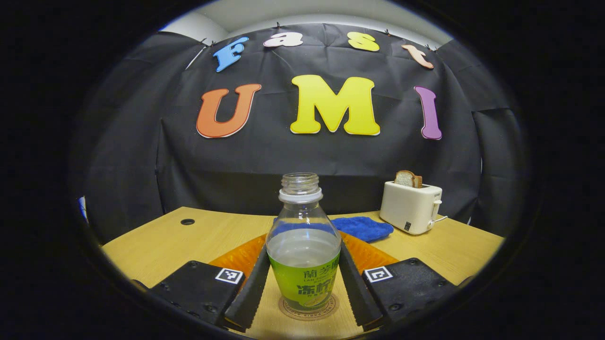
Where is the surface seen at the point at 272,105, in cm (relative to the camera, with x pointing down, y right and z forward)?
(-28.5, -10.8, 49.7)

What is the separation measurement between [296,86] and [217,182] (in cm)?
51.3

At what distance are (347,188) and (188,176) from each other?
0.64 meters

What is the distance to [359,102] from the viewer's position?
486 mm

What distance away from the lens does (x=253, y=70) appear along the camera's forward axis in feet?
1.68

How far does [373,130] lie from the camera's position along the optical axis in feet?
1.62

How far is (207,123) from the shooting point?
503 mm

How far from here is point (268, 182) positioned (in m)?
0.50

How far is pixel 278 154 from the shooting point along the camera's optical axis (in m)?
0.49

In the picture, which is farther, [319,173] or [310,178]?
[319,173]

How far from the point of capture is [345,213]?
529 mm

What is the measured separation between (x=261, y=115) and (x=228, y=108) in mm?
163

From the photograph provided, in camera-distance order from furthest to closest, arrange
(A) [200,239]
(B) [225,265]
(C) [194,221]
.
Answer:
(C) [194,221] > (A) [200,239] > (B) [225,265]

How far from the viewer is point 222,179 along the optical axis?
1.648 feet

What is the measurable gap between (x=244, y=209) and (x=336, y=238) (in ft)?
1.61

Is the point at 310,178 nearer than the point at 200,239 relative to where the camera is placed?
Yes

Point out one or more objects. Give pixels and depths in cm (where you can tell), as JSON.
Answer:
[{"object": "coaster", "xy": [308, 316]}, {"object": "water bottle", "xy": [303, 246]}, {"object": "towel", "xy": [364, 228], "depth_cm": 34.3}, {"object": "toaster", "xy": [410, 207], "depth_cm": 33.6}]

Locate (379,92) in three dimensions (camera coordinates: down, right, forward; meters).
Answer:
(-0.387, 0.325, 0.489)
